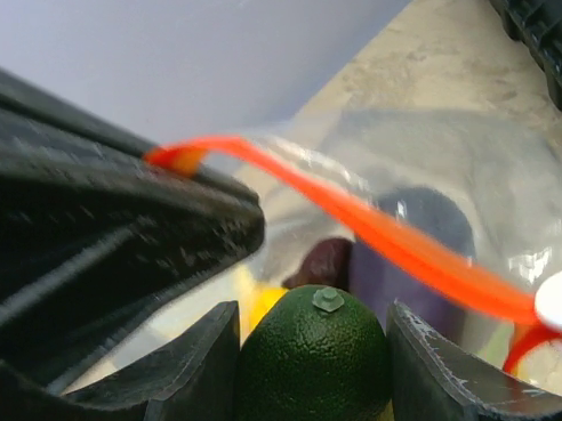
From the fingertips, the distance to the green round fruit at (314,370) comes to 3.1 centimetres.
